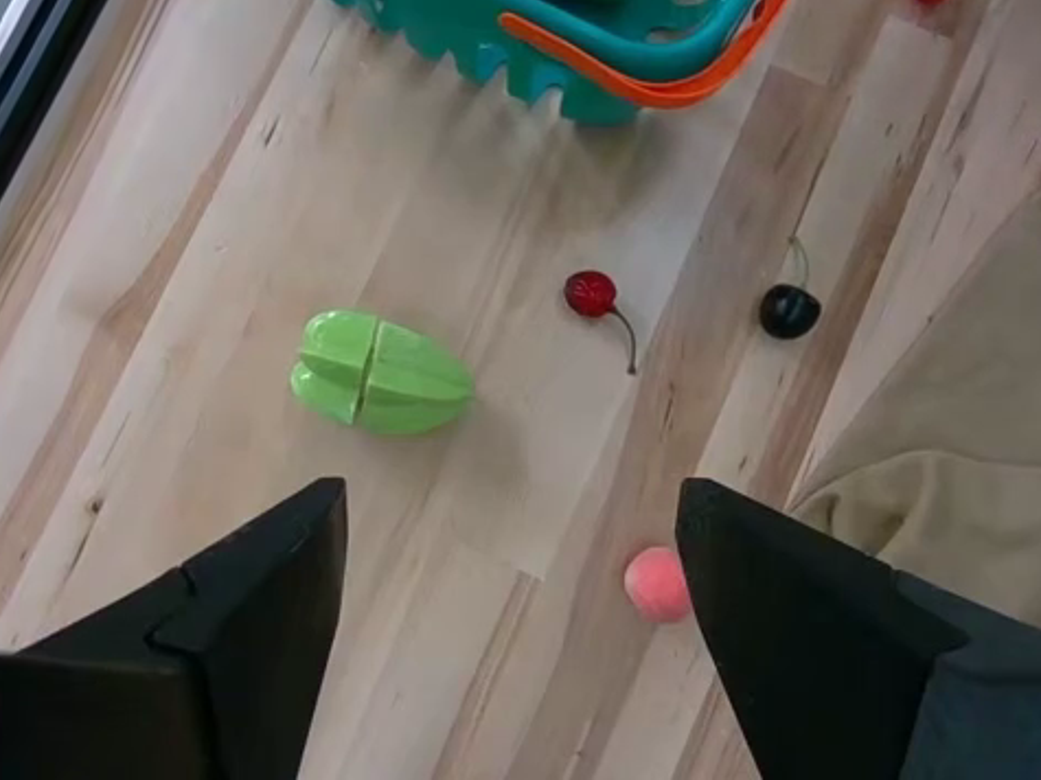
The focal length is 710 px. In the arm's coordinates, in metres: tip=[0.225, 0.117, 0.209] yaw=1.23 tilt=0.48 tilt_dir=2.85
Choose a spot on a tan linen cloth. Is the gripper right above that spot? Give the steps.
Tan linen cloth: pixel (980, 483)
Spot straight below the gripper: (499, 496)
Error right in the picture ≈ 0.216 m
Error up in the picture ≈ 0.004 m
Picture right, in the arm's axes = (cos(yaw), sin(yaw)) = (cos(1.23), sin(1.23)) = (0.334, 0.942)
Picture up, in the arm's axes = (-sin(yaw), cos(yaw)) = (-0.942, 0.334)
Move = error right × picture right + error up × picture up = 0.216 × (0.334, 0.942) + 0.004 × (-0.942, 0.334) = (0.068, 0.205) m
Target = tip + move = (0.225, 0.117) + (0.068, 0.205) = (0.293, 0.322) m
Distance to move = √(0.068² + 0.205²) = 0.216 m
Lined up (within 0.02 m)? 0.216 ≥ 0.02, so no
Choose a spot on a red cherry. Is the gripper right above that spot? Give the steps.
Red cherry: pixel (592, 290)
Spot straight below the gripper: (499, 496)
Error right in the picture ≈ 0.043 m
Error up in the picture ≈ 0.093 m
Picture right, in the arm's axes = (cos(yaw), sin(yaw)) = (cos(1.23), sin(1.23)) = (0.334, 0.942)
Picture up, in the arm's axes = (-sin(yaw), cos(yaw)) = (-0.942, 0.334)
Move = error right × picture right + error up × picture up = 0.043 × (0.334, 0.942) + 0.093 × (-0.942, 0.334) = (-0.073, 0.072) m
Target = tip + move = (0.225, 0.117) + (-0.073, 0.072) = (0.152, 0.189) m
Distance to move = √((-0.073)² + 0.072²) = 0.103 m
Lined up (within 0.02 m)? 0.103 ≥ 0.02, so no
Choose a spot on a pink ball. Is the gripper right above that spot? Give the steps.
Pink ball: pixel (656, 583)
Spot straight below the gripper: (499, 496)
Error right in the picture ≈ 0.066 m
Error up in the picture ≈ -0.037 m
Picture right, in the arm's axes = (cos(yaw), sin(yaw)) = (cos(1.23), sin(1.23)) = (0.334, 0.942)
Picture up, in the arm's axes = (-sin(yaw), cos(yaw)) = (-0.942, 0.334)
Move = error right × picture right + error up × picture up = 0.066 × (0.334, 0.942) + (-0.037) × (-0.942, 0.334) = (0.057, 0.050) m
Target = tip + move = (0.225, 0.117) + (0.057, 0.050) = (0.282, 0.167) m
Distance to move = √(0.057² + 0.050²) = 0.076 m
Lined up (within 0.02 m)? 0.076 ≥ 0.02, so no
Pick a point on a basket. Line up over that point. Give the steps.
Basket: pixel (568, 44)
Spot straight below the gripper: (499, 496)
Error right in the picture ≈ 0.027 m
Error up in the picture ≈ 0.175 m
Picture right, in the arm's axes = (cos(yaw), sin(yaw)) = (cos(1.23), sin(1.23)) = (0.334, 0.942)
Picture up, in the arm's axes = (-sin(yaw), cos(yaw)) = (-0.942, 0.334)
Move = error right × picture right + error up × picture up = 0.027 × (0.334, 0.942) + 0.175 × (-0.942, 0.334) = (-0.156, 0.084) m
Target = tip + move = (0.225, 0.117) + (-0.156, 0.084) = (0.069, 0.201) m
Distance to move = √((-0.156)² + 0.084²) = 0.177 m
Lined up before moving (within 0.02 m)? 0.177 ≥ 0.02, so no
